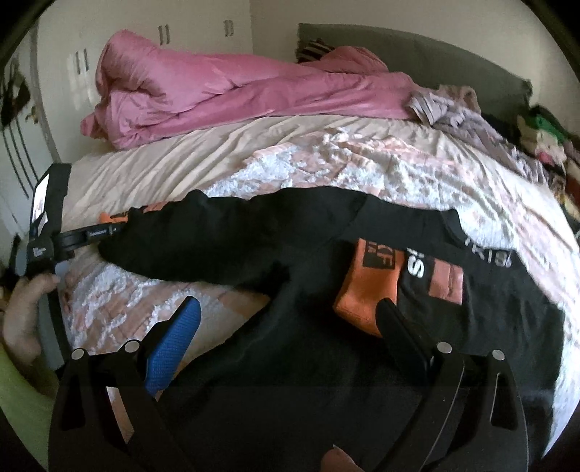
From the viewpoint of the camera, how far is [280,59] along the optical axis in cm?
181.6

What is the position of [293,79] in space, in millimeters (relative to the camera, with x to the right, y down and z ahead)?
(21, -576, 660)

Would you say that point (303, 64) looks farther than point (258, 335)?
Yes

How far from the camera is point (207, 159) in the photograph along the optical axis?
15.72 inches

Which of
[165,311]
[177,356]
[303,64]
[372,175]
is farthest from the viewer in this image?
[303,64]

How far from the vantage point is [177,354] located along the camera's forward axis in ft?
0.25

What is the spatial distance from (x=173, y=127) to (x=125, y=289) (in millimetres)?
593

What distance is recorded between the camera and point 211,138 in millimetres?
521

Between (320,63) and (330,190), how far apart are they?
155.7cm

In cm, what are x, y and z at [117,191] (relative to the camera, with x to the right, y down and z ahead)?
(-36.2, -9.9, 36.2)

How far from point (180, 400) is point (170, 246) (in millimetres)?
157

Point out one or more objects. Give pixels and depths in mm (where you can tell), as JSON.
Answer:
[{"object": "grey headboard", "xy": [435, 51]}, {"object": "black sweatshirt", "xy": [290, 261], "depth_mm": 186}, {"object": "crumpled pink duvet", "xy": [236, 91], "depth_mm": 623}, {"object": "pink-and-white blanket", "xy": [326, 163], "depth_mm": 371}, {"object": "lavender garment", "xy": [464, 113]}]

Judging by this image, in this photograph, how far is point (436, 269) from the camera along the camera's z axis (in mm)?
184

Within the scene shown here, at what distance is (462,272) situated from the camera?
181mm

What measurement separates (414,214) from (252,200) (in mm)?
201

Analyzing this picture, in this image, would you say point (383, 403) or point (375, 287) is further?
point (375, 287)

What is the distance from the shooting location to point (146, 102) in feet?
1.51

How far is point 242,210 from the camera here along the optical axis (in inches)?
10.08
